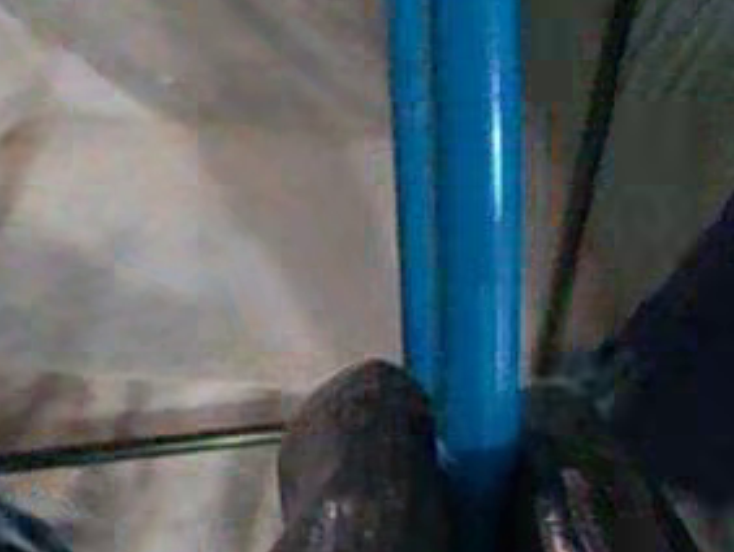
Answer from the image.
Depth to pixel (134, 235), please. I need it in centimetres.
About 94.8 cm from the camera.
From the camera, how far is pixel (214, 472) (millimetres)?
The depth is 840 mm.
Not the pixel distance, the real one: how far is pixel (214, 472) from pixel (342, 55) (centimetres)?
Approximately 47.9 cm.
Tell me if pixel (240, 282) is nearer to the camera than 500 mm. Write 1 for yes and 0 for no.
0
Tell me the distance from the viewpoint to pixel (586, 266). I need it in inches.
I'd estimate 39.6 in.
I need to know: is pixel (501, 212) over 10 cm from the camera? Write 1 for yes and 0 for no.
0
